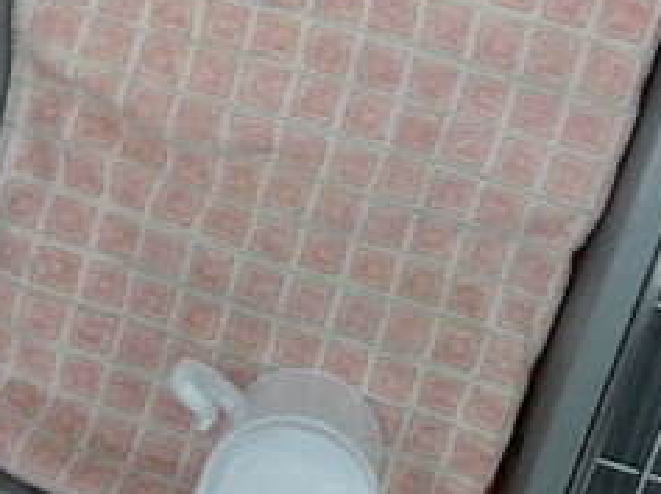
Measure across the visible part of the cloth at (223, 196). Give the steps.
Real size ~ 25.4 cm
Edges: (4, 123), (557, 307)
Size in the image = sqrt((557 - 4)**2 + (307 - 123)**2) = 583 px
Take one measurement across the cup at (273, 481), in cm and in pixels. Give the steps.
Real size ~ 6.1 cm
Edges: (202, 478), (375, 486)
Size in the image = sqrt((375 - 202)**2 + (486 - 478)**2) = 173 px
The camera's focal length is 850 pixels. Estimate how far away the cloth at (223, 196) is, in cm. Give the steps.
Depth = focal length * real size / size in the image = 850 * 25.4 / 583 = 37.0 cm
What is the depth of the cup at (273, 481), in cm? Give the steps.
Depth = focal length * real size / size in the image = 850 * 6.1 / 173 = 30.0 cm
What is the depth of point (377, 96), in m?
0.357
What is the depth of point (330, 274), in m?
0.368
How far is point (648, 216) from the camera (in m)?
0.335
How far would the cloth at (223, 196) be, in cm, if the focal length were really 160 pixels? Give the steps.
Depth = focal length * real size / size in the image = 160 * 25.4 / 583 = 7.0 cm
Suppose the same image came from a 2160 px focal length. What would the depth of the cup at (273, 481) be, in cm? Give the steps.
Depth = focal length * real size / size in the image = 2160 * 6.1 / 173 = 76.2 cm
